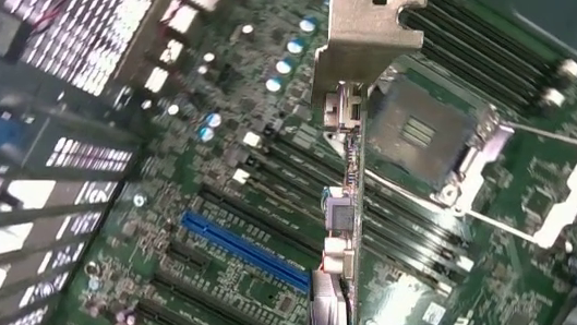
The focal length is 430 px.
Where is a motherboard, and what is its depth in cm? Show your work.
Pixel: (191, 286)
Edge pixels: (152, 121), (562, 300)
Apparent span = √((562 − 152)² + (300 − 121)²) = 447 px
Actual span ≈ 28.8 cm
Depth = focal length × actual span / apparent span = 430 × 28.8 / 447 = 27.7 cm
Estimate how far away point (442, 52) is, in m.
0.264
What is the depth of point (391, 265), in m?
0.272
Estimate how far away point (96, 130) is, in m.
0.193
